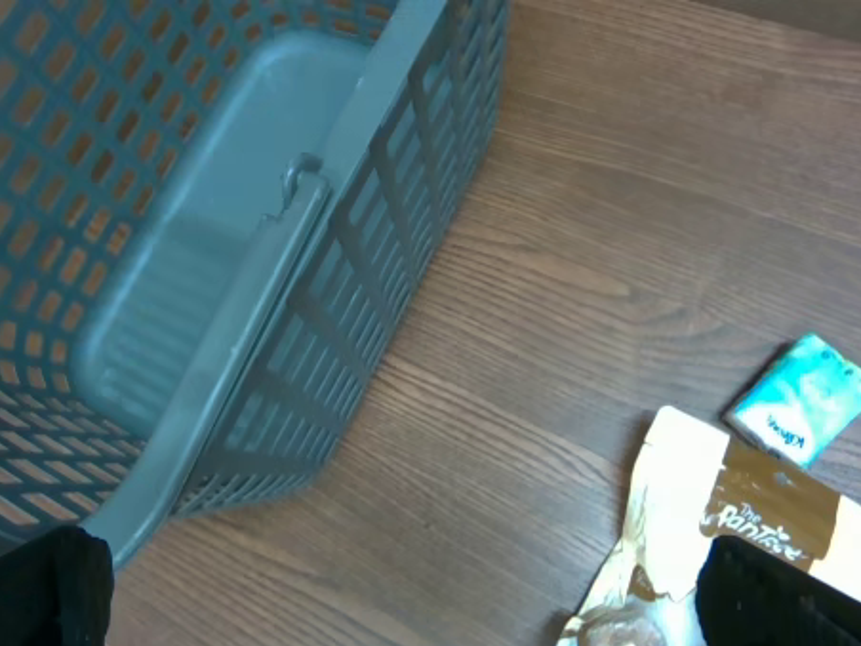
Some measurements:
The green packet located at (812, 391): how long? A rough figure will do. 0.08 metres
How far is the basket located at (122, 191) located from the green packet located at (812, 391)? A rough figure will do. 0.49 metres
